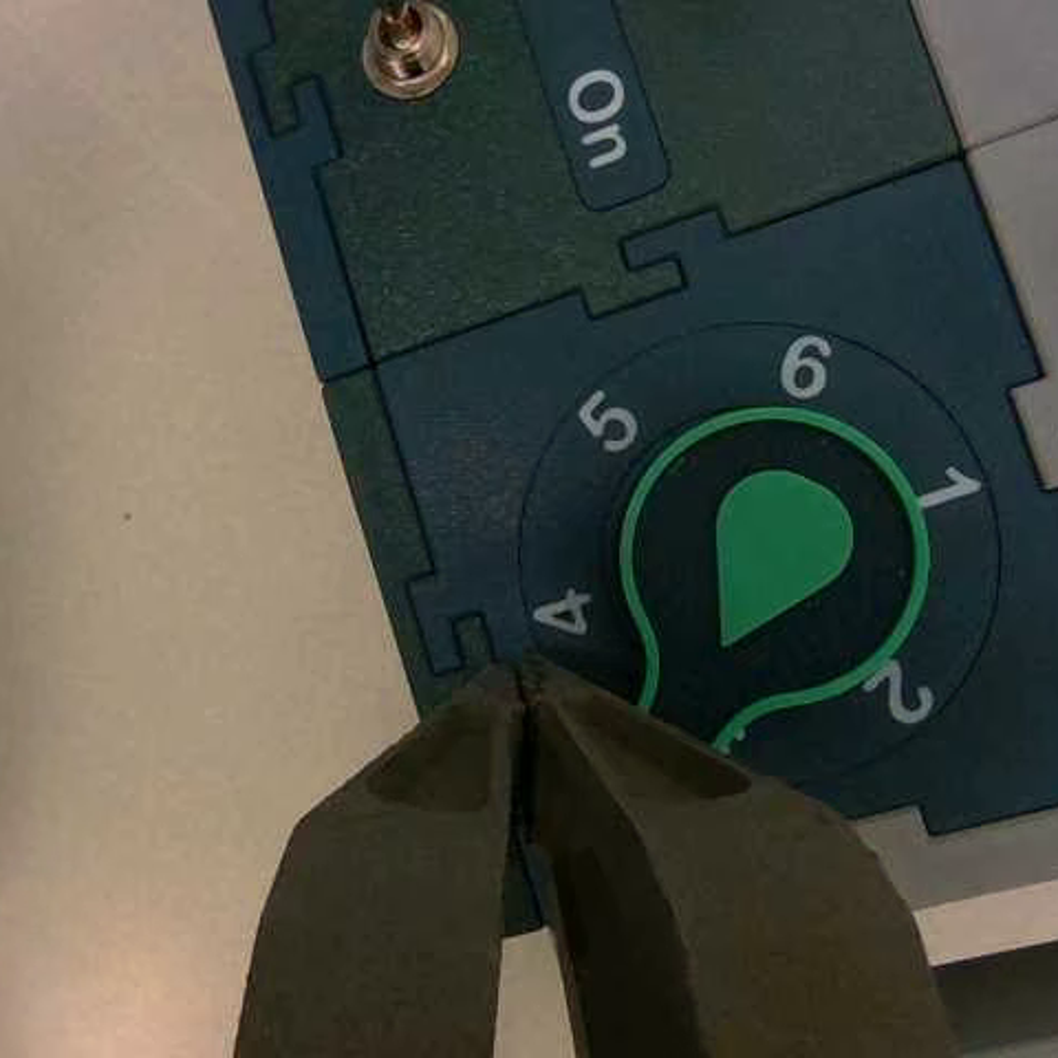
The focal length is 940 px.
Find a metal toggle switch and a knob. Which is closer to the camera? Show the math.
Metal toggle switch: at (411, 45), depth ≈ 15.7 cm
Knob: at (776, 563), depth ≈ 12.7 cm
Compare the depths: 12.7 < 15.7
Answer: knob
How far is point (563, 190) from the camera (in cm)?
15.4
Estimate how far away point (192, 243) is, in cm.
26.1
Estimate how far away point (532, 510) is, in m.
0.154
